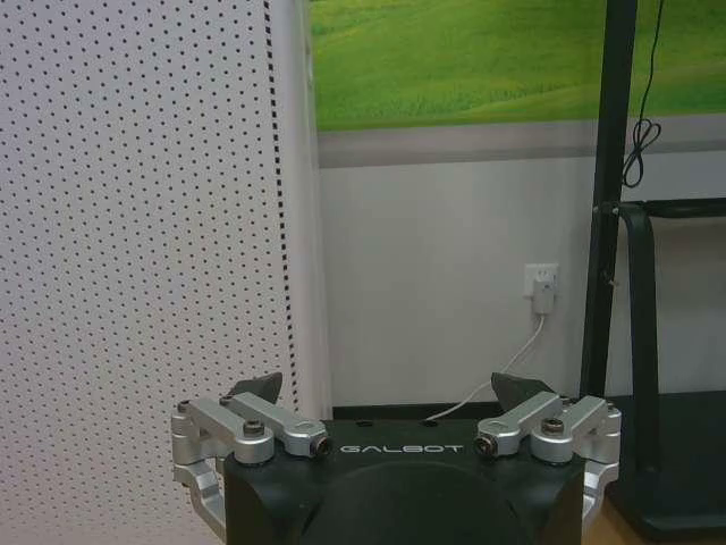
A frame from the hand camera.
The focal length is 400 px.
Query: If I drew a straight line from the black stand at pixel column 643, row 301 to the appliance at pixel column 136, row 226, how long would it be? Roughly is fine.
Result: ~78 cm.
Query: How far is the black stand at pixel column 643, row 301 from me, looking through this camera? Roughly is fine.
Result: ~67 cm.
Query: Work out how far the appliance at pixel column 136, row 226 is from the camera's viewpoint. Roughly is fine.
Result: ~44 cm.
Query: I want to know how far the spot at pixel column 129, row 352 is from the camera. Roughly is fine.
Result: ~48 cm.
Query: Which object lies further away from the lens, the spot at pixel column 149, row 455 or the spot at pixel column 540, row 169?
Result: The spot at pixel column 540, row 169.
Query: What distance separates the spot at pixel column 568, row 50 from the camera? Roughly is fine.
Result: ~79 cm.
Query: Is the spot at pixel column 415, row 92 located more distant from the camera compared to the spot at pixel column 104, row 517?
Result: Yep.
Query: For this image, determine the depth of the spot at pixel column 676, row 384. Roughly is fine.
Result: ~92 cm.
